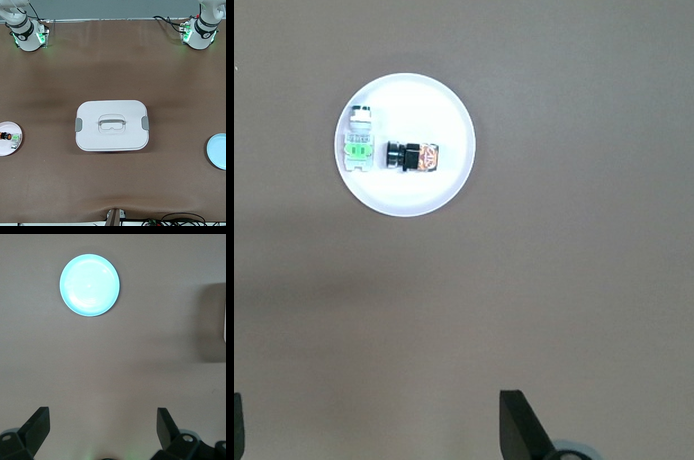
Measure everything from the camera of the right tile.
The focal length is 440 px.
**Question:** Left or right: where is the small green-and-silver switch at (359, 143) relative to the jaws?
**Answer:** Left

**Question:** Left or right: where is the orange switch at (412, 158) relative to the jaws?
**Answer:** Right

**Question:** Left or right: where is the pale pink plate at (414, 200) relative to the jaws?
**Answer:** Right

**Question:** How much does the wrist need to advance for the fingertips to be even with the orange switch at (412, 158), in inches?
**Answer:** Roughly 16.4 in

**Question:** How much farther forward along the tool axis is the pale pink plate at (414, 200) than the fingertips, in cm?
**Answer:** Roughly 44.1 cm

